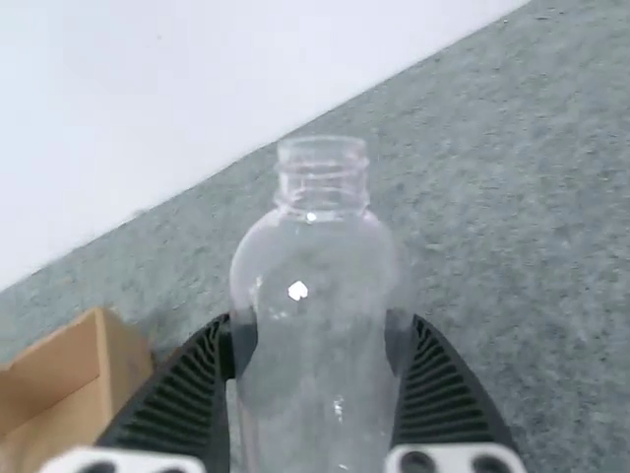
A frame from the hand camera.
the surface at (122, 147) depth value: 36.2 cm.
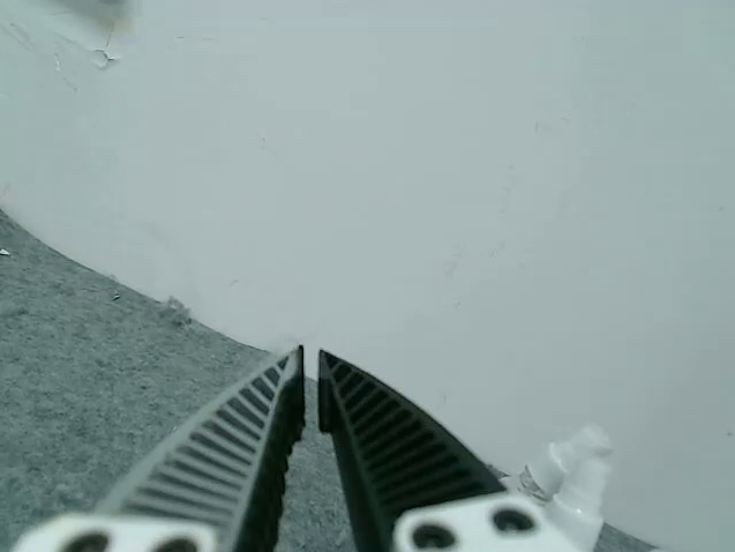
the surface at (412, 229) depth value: 41.4 cm.
